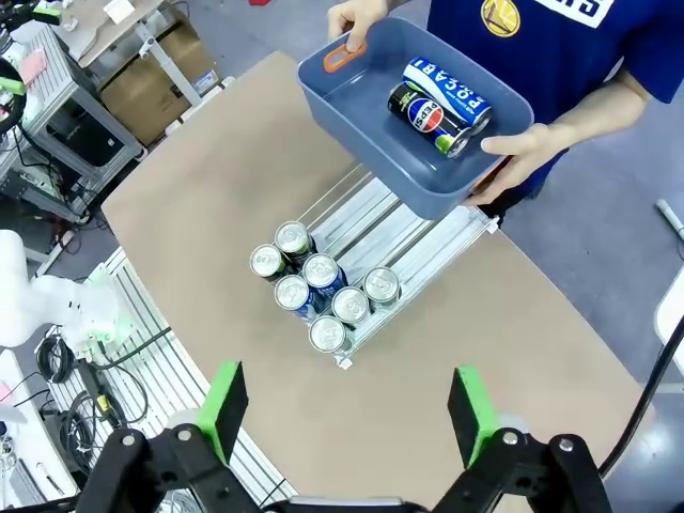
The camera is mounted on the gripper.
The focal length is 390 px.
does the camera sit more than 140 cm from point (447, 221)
no
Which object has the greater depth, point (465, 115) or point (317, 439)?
point (317, 439)
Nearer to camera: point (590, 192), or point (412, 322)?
point (412, 322)
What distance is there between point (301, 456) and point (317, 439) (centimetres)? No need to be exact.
around 5 cm
